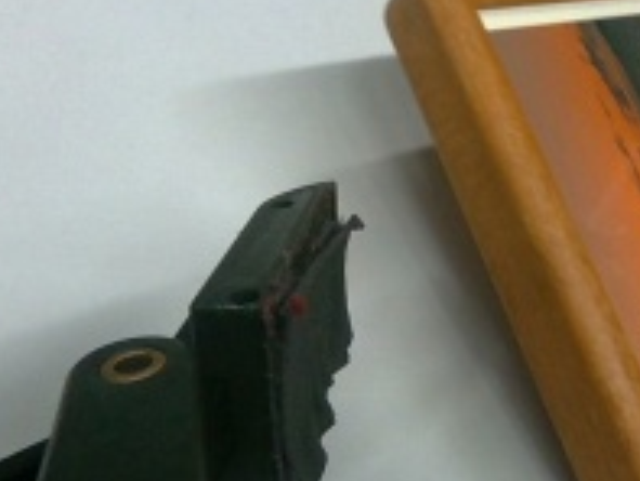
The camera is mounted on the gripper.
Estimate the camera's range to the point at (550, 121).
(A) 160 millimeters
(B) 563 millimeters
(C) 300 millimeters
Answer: (A) 160 millimeters
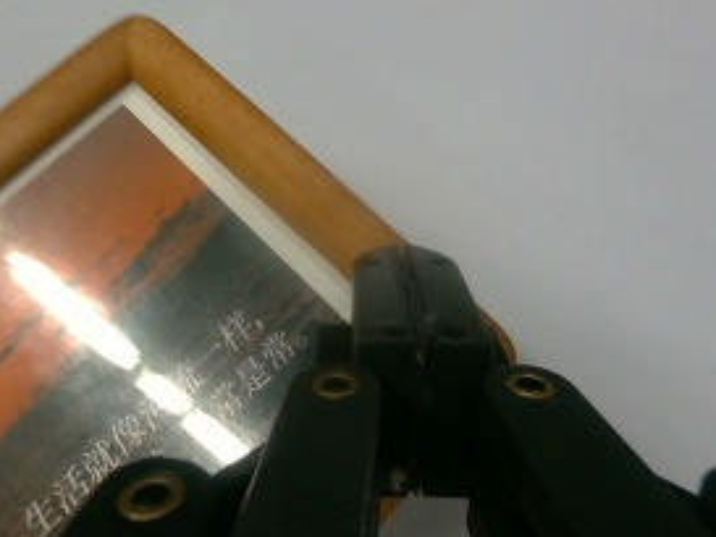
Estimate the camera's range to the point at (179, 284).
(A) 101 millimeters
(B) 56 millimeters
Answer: (A) 101 millimeters
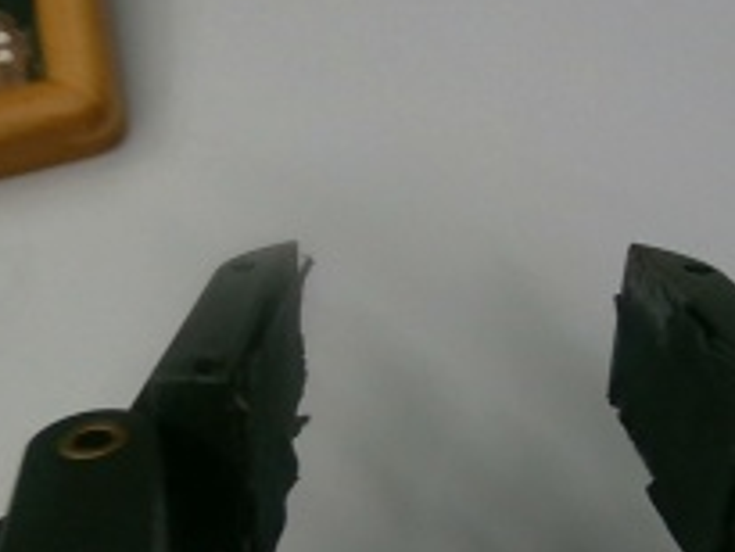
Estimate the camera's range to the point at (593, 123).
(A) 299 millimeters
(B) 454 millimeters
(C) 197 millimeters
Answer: (C) 197 millimeters
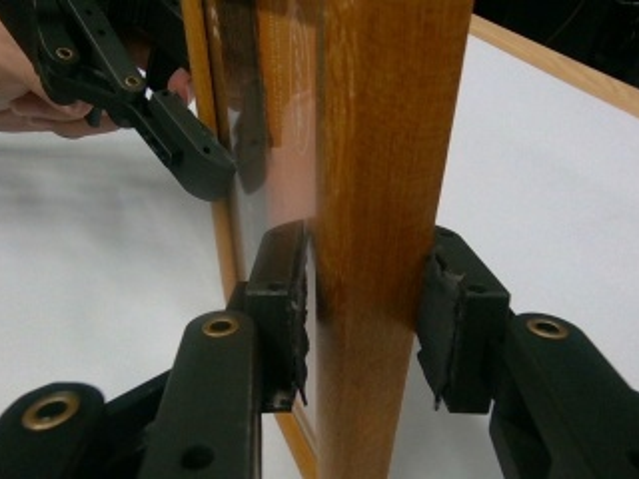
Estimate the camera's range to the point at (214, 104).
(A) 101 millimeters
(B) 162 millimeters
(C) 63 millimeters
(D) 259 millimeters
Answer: (B) 162 millimeters
